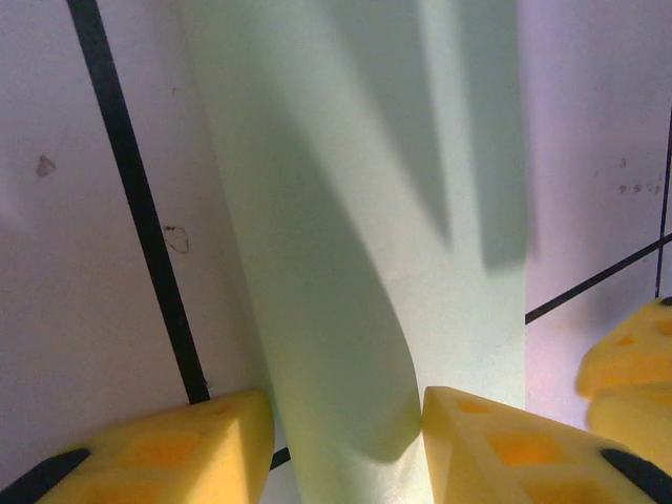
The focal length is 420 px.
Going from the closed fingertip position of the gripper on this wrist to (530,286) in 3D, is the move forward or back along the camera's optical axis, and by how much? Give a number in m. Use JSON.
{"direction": "forward", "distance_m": 0.042}

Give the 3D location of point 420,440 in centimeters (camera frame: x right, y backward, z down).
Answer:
(2.3, -10.8, 4.9)

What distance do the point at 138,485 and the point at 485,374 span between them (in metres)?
0.106

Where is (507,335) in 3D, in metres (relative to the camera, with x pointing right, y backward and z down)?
(0.056, -0.134, 0.026)

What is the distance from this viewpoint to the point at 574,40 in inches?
4.89

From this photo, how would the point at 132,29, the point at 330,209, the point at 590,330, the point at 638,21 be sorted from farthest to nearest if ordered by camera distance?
1. the point at 590,330
2. the point at 638,21
3. the point at 330,209
4. the point at 132,29

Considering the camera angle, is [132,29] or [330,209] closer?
[132,29]

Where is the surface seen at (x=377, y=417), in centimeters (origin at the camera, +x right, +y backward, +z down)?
(1.0, -9.9, 3.9)

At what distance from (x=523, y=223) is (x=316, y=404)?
8.4 cm

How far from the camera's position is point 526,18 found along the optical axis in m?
0.112

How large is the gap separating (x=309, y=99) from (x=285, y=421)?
7.0cm

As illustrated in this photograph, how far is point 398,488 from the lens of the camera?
10.6cm

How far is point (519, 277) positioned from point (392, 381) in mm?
59

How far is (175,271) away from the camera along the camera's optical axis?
0.250 feet

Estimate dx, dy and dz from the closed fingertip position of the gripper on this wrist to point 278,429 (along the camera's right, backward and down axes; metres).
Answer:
(-0.014, -0.001, 0.006)

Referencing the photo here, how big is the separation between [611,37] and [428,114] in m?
0.086

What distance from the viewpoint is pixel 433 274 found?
0.355 feet

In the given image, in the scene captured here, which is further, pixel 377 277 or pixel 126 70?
pixel 377 277

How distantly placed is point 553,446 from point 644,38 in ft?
0.492

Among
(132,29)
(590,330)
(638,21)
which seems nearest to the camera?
(132,29)

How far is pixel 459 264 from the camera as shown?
0.113 meters

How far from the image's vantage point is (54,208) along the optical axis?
65 mm

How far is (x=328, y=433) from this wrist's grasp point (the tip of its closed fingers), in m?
0.007

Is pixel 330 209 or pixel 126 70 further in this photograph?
pixel 330 209

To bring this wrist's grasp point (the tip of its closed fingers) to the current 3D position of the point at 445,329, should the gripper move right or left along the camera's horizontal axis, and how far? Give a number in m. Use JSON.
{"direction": "right", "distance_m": 0.030}

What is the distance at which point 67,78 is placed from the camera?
0.205 ft

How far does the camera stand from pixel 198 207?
76 mm
